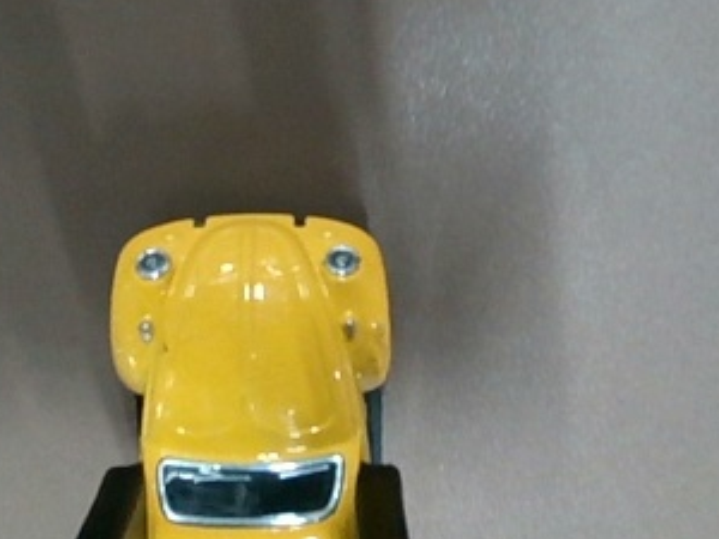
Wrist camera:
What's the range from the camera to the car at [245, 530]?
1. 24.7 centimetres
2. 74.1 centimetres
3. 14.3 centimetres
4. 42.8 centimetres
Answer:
3
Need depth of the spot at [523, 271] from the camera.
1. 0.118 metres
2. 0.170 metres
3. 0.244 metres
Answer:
2
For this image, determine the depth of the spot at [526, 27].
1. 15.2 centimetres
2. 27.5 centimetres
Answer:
1
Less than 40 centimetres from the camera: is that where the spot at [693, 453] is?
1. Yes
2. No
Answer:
1
